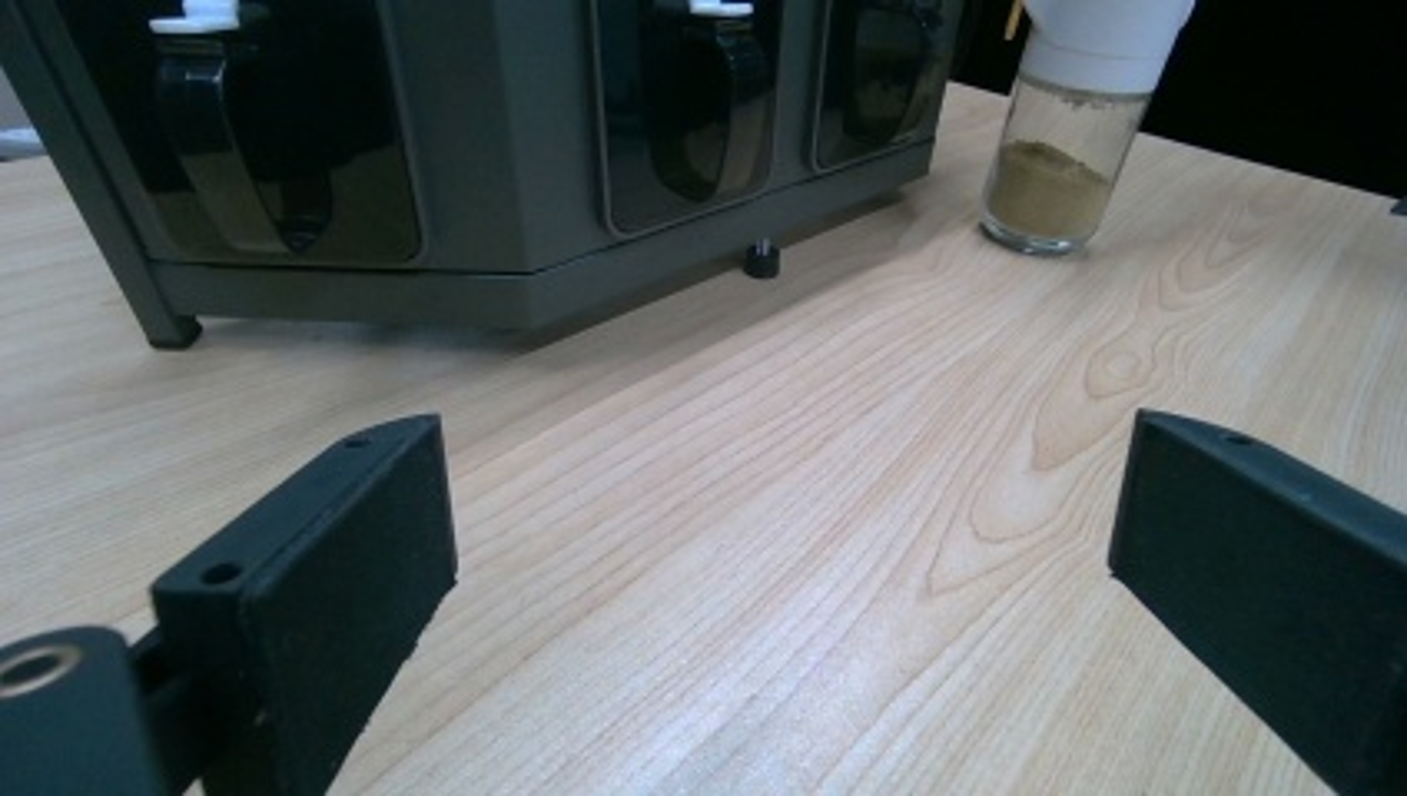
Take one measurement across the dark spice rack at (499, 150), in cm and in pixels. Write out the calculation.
Physical size ~ 37.8 cm
Edge pixels: (58, 174), (927, 174)
Size in the image = 927 - 58 = 869 px
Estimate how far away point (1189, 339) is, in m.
0.319
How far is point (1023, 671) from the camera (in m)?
0.177
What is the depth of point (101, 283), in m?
0.288
